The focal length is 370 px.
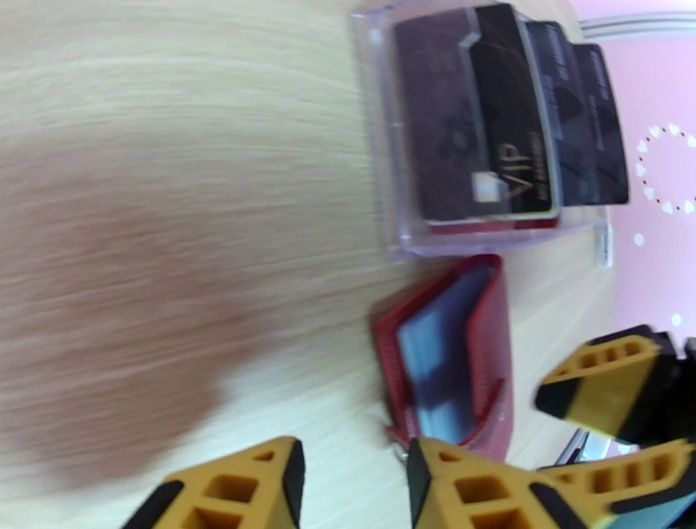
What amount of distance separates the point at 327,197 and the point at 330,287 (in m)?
0.031

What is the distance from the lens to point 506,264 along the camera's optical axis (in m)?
0.209

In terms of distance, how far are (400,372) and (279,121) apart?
10.2 centimetres

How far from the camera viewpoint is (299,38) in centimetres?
11.0

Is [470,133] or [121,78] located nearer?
[121,78]

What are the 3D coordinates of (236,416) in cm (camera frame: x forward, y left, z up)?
(10.6, 3.7, -4.6)

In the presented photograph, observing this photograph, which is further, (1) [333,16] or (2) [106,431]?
(1) [333,16]

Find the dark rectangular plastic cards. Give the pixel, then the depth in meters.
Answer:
[505, 130], 0.117 meters

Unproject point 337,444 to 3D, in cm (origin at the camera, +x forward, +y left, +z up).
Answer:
(13.3, 0.6, -6.8)

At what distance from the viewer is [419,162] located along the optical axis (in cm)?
13.8

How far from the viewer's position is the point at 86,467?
72 millimetres

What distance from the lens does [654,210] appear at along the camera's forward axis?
0.477m

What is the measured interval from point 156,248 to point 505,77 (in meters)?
0.129

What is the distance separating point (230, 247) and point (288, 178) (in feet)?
0.095

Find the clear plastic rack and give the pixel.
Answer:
[380,174]

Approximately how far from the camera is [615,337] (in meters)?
0.141

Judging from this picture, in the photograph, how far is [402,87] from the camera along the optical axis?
13.1 cm

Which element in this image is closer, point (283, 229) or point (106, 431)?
point (106, 431)

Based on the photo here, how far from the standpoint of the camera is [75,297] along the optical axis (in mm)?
74
